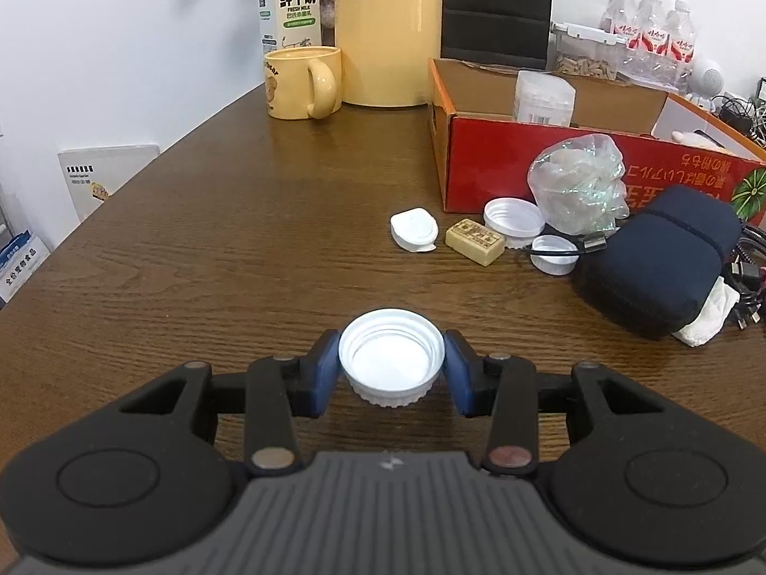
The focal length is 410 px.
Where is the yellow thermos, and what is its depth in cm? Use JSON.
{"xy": [390, 12], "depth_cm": 42.3}
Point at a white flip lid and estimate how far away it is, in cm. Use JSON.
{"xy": [413, 230], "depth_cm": 24.4}
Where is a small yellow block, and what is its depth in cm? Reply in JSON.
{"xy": [475, 241], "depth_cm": 23.6}
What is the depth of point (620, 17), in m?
0.56
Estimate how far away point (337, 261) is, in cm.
23.9
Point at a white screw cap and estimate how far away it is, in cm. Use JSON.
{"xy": [390, 360], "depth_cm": 13.1}
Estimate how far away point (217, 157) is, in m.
0.37
